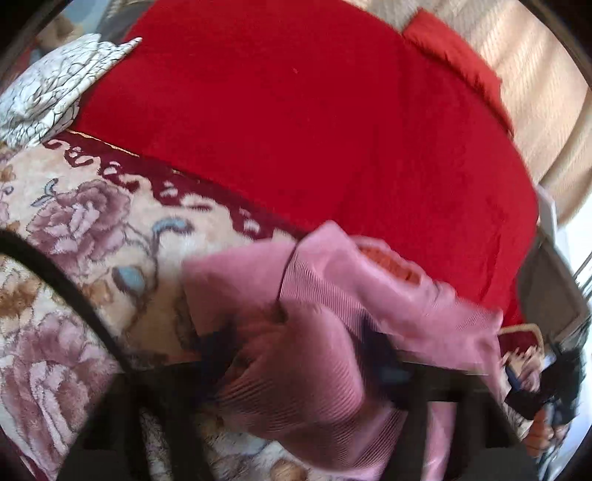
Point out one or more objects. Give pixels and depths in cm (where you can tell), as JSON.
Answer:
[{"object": "floral blanket", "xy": [93, 222]}, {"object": "white crackle-patterned cushion", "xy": [52, 89]}, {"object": "red bedspread", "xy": [296, 130], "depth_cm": 26.5}, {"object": "red pillow", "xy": [455, 56]}, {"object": "dark handle", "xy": [540, 407]}, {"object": "pink corduroy garment", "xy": [333, 296]}]

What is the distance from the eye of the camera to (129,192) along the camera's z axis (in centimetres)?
16.5

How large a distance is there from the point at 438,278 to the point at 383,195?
179 mm

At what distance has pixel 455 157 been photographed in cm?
31.1

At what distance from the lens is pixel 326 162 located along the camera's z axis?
0.28 metres

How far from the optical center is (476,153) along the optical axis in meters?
0.32

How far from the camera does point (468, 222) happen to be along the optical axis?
1.092 feet

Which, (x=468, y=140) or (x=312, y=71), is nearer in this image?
(x=312, y=71)

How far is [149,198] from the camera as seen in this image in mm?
170

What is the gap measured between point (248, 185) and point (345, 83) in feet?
0.72

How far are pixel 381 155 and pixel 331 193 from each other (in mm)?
102

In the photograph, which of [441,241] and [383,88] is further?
[441,241]

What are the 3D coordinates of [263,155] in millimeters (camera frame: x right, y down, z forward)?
(-39, -123, 262)

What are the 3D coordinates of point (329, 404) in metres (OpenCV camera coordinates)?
(0.012, 0.049, 0.062)

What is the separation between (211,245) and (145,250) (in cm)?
5.0

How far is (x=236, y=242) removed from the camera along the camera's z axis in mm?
179

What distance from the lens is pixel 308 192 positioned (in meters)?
0.28
